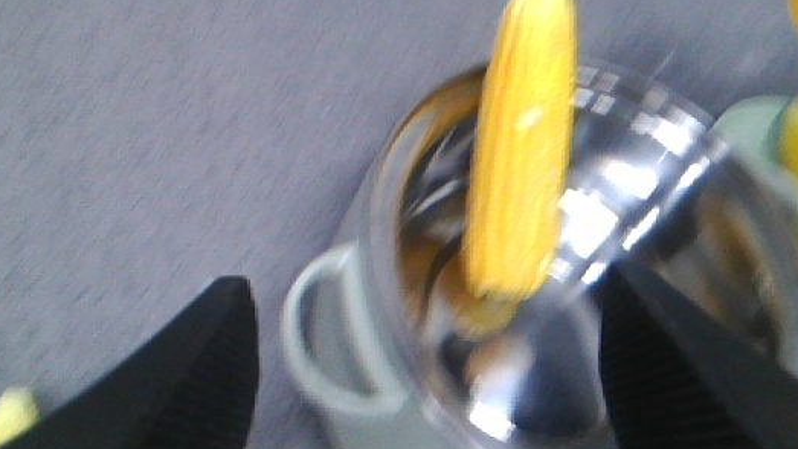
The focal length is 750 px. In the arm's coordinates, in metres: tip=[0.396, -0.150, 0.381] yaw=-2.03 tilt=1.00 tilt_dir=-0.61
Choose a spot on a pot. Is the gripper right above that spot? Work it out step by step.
Pot: at (456, 428)
Spot straight below the gripper: below the image
Error right in the image ≈ 0.061 m
Error up in the image ≈ 0.029 m
Image right, in the arm's axes = (cos(yaw), sin(yaw)) = (cos(-2.03), sin(-2.03)) = (-0.443, -0.896)
Image up, in the arm's axes = (-sin(yaw), cos(yaw)) = (0.896, -0.443)
Move = error right × image right + error up × image up = 0.061 × (-0.443, -0.896) + 0.029 × (0.896, -0.443) = (-0.001, -0.068) m
Target = tip + move = (0.396, -0.150) + (-0.001, -0.068) = (0.395, -0.218) m
Distance to move = √((-0.001)² + (-0.068)²) = 0.068 m
Lined up (within 0.02 m)? 0.068 ≥ 0.02, so no
